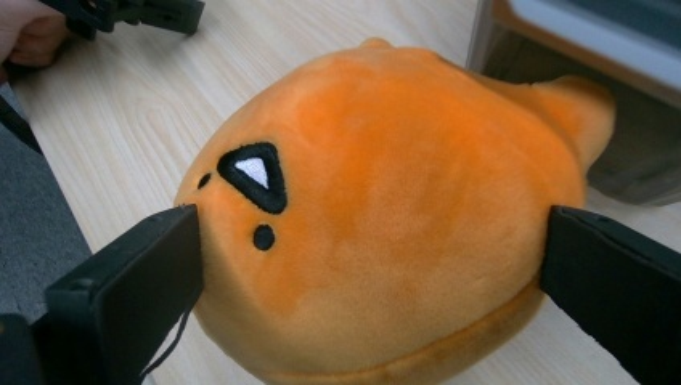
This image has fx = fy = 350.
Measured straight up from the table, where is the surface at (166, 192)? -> 0.0 cm
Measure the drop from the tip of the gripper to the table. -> 7.8 cm
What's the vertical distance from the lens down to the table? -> 18.5 cm
